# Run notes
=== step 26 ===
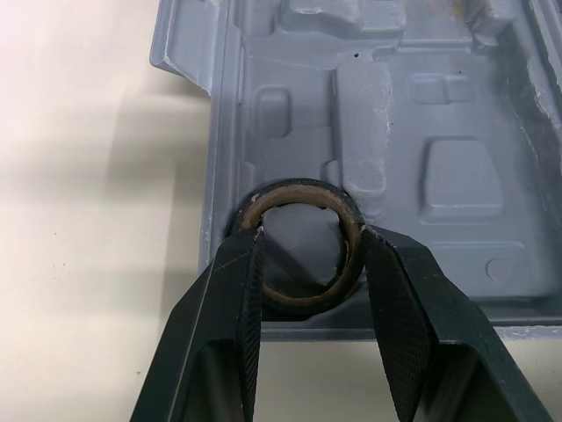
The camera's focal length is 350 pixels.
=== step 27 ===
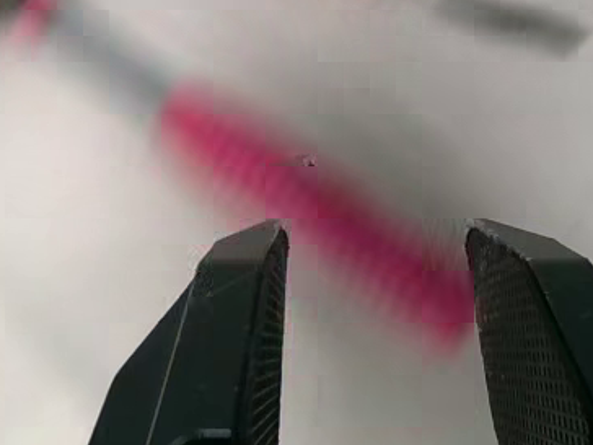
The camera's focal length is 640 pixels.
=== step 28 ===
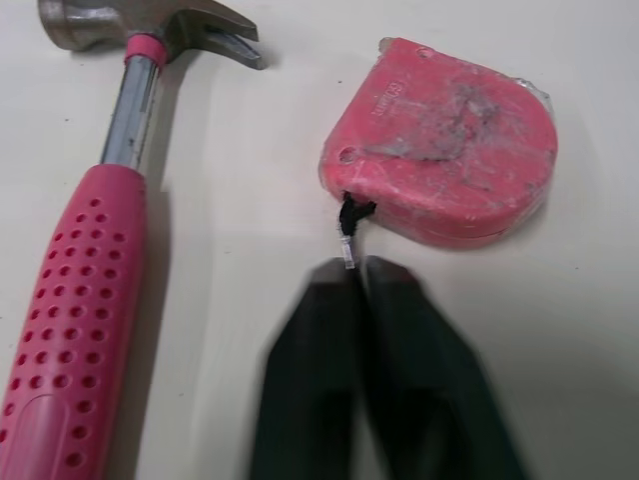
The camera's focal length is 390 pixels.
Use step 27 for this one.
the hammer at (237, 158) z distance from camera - 6.8 inches
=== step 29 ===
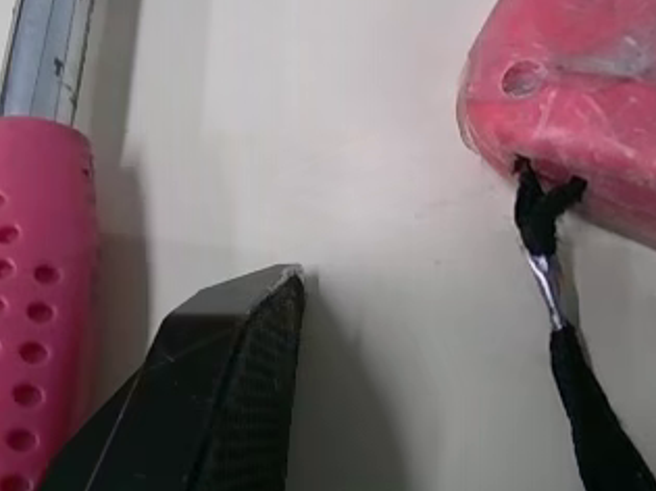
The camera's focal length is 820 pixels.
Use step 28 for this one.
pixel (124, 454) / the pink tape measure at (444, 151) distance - 4.0 inches
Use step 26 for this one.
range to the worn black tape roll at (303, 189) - 4.4 inches
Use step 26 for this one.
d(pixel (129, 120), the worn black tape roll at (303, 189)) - 3.2 inches
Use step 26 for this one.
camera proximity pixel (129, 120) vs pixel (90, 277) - pixel (90, 277)
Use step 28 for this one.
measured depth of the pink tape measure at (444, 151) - 4.0 inches
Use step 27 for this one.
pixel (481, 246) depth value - 3.7 inches
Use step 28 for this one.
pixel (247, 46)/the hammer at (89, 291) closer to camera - the hammer at (89, 291)
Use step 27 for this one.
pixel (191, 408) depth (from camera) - 2.4 inches
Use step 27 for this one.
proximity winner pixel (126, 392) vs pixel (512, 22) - pixel (126, 392)
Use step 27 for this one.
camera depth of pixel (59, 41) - 7.3 inches
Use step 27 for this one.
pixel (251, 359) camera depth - 2.6 inches
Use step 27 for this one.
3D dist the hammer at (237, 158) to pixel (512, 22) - 3.8 inches
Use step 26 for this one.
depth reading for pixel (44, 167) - 5.3 inches
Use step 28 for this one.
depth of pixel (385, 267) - 3.7 inches
